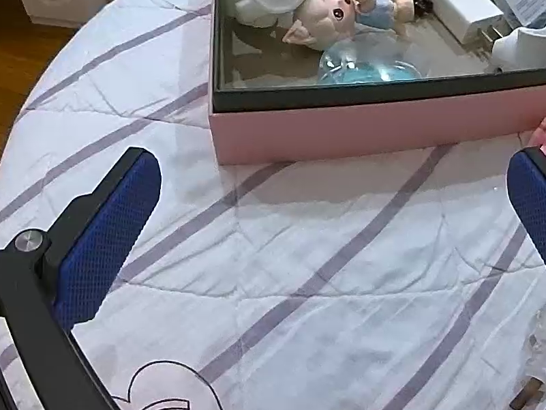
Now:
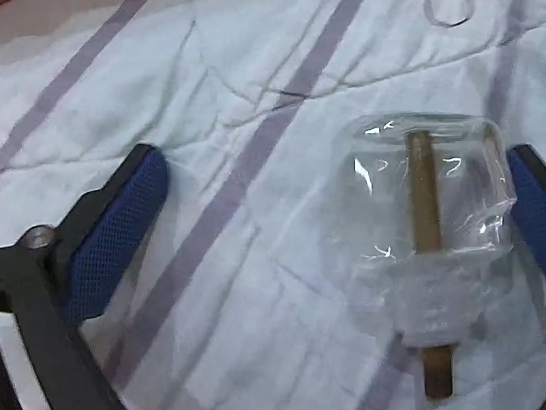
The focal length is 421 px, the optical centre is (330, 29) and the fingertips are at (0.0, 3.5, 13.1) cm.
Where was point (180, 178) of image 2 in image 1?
[437, 310]
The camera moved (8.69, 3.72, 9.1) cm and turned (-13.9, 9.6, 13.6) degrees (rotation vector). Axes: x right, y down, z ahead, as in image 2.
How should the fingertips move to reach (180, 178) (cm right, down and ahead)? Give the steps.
Match in image 1: (437, 310)
Lens distortion: too large to triangulate
Depth ≈ 10.5 cm
Right of the camera ≈ -4.1 cm
Down from the camera ≈ 4.1 cm
Offset = (right, down, depth) - fingertips = (-4.1, 4.1, 10.5) - (0.0, 3.5, 13.1) = (-4.1, 0.6, -2.6) cm
Between the fingers? maybe
